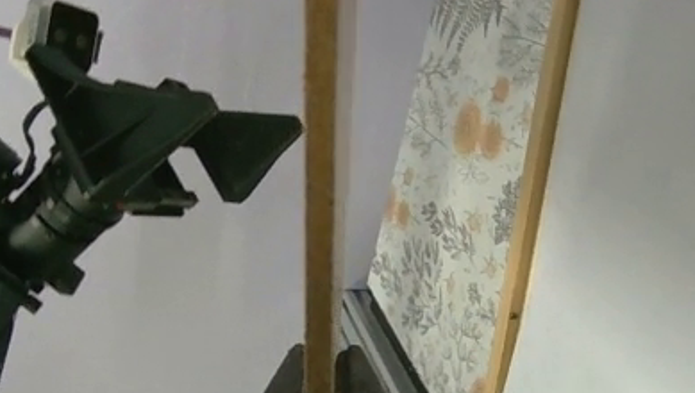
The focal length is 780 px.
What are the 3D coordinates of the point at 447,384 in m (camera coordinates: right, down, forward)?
(0.084, 0.160, 0.646)

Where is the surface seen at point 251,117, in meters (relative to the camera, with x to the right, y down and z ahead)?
(-0.063, -0.050, 0.505)

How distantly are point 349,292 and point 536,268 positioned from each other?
1.255ft

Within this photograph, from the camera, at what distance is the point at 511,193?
0.572 m

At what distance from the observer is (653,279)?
0.427 metres

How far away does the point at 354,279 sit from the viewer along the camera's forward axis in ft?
2.859

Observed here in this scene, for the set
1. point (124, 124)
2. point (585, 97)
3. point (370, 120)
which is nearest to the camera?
point (124, 124)

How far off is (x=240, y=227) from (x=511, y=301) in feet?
1.210

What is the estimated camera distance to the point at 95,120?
1.405ft

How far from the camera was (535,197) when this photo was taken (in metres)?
0.529

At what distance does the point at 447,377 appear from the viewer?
646 millimetres

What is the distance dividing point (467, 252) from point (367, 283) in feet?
0.757

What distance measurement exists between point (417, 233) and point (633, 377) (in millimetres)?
309

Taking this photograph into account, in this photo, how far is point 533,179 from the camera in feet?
1.721

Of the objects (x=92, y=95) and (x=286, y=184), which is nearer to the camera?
(x=92, y=95)

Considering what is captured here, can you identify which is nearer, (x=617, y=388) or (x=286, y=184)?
(x=617, y=388)

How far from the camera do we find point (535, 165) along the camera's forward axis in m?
0.522

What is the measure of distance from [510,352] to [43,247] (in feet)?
1.083

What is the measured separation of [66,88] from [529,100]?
1.018 feet

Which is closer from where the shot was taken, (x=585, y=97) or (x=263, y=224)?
(x=585, y=97)

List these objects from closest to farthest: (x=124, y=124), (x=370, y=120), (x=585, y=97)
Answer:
(x=124, y=124)
(x=585, y=97)
(x=370, y=120)

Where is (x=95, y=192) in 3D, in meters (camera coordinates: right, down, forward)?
(-0.135, -0.002, 0.413)

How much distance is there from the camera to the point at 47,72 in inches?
17.18
